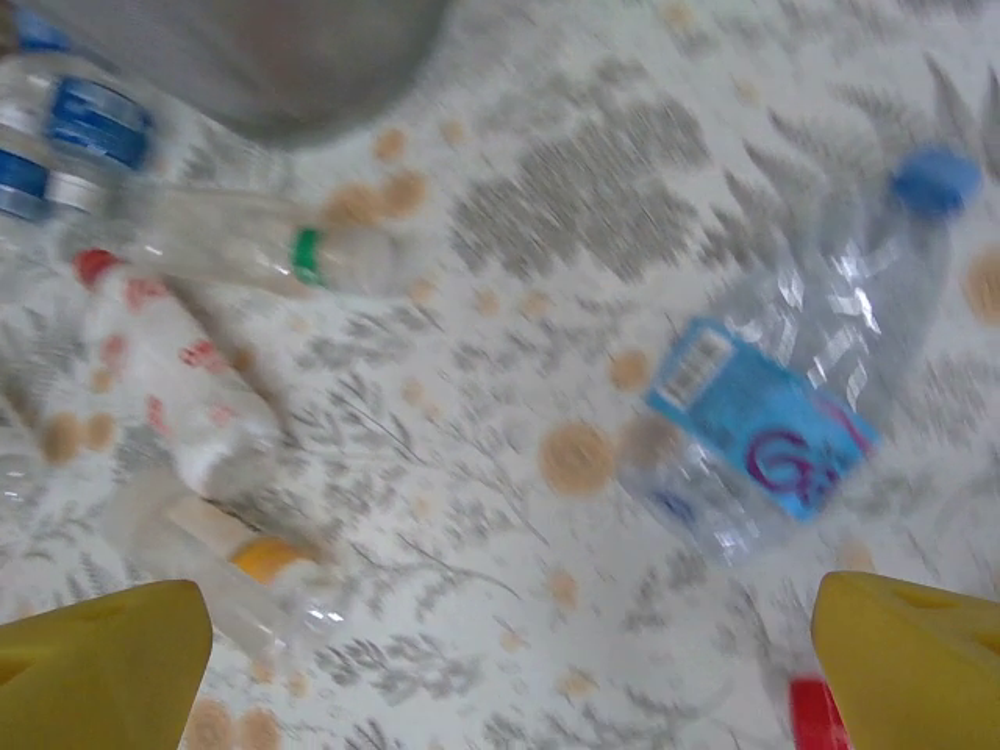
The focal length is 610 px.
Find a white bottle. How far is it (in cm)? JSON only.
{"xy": [272, 592], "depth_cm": 31.8}
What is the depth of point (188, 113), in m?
0.476
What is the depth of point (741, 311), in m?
0.298
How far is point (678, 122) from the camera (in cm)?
33.5
